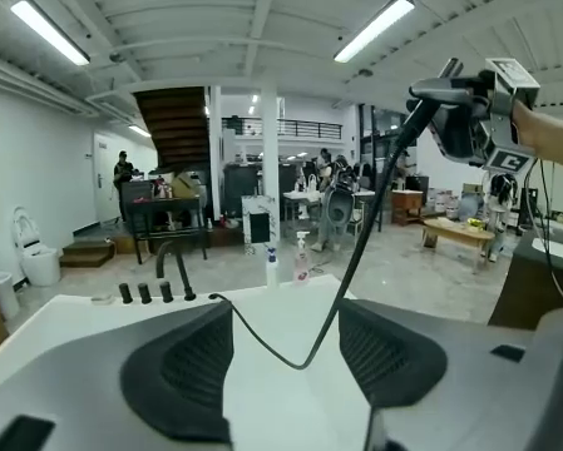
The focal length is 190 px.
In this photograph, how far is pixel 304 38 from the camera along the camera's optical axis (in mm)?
1691

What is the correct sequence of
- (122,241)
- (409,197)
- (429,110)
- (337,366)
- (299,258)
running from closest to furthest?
(429,110), (337,366), (299,258), (122,241), (409,197)

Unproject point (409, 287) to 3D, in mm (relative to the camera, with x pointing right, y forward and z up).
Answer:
(1273, 1644, -638)

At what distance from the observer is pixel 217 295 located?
772 mm

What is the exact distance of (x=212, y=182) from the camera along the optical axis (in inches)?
113.77

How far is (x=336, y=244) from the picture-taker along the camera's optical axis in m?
2.69

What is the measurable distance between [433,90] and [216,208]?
3.08 meters

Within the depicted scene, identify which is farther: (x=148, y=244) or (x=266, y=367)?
(x=148, y=244)

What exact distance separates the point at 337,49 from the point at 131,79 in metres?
3.04

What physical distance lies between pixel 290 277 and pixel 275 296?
1.25 meters

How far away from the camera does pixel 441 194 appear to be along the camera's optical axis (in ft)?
13.40

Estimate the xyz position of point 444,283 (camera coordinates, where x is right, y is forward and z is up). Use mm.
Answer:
(1711, 1593, -643)

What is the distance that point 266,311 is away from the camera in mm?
754

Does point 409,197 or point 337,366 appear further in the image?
point 409,197

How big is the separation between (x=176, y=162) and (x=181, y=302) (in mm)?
4364

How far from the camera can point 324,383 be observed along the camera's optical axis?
1.387 ft

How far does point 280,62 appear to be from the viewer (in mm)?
2232
